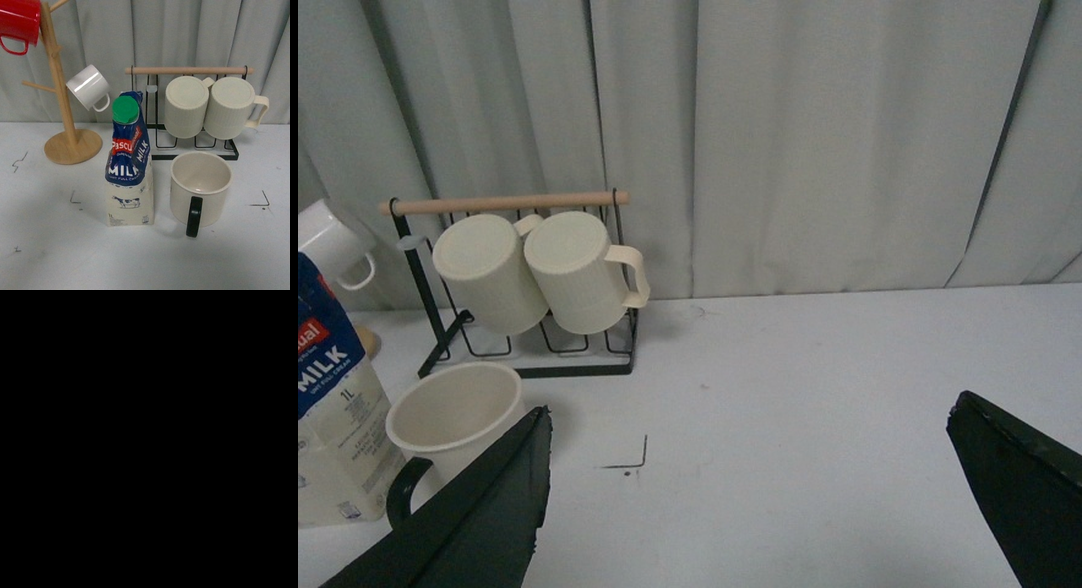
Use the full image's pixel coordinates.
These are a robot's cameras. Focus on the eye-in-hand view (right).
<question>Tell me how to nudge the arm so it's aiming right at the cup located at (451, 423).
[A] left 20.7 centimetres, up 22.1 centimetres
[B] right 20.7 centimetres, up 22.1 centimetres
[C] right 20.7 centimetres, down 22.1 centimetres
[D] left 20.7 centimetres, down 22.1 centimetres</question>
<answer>D</answer>
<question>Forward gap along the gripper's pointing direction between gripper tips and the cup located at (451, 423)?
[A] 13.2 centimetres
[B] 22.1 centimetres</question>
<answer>B</answer>
